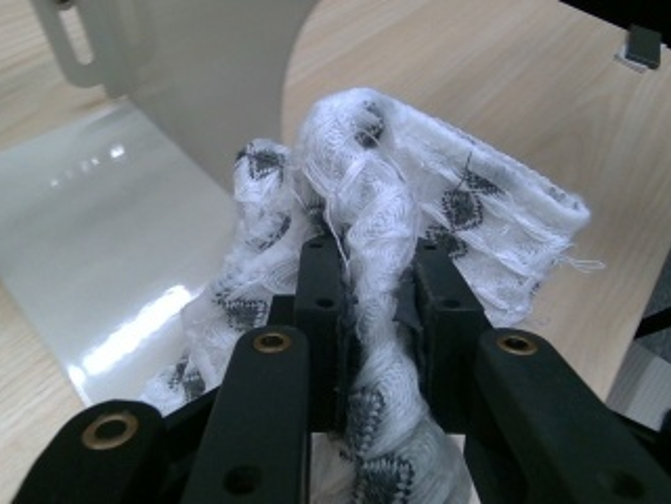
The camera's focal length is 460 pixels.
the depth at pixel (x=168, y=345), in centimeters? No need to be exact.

15

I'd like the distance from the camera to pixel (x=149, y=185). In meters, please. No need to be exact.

0.19

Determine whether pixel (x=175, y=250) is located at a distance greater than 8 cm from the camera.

yes

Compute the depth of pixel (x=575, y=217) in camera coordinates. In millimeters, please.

105

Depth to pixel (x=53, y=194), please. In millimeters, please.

181

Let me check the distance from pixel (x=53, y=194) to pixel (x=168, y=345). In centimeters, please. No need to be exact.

8

